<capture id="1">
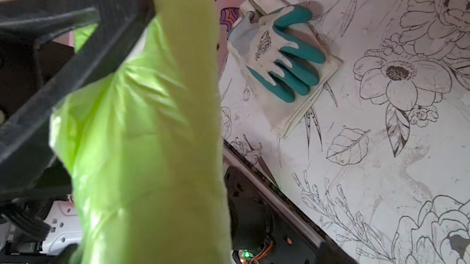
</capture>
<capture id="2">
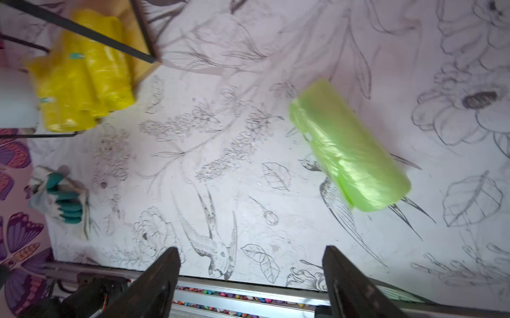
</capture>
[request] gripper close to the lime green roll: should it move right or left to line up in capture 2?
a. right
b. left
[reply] a.
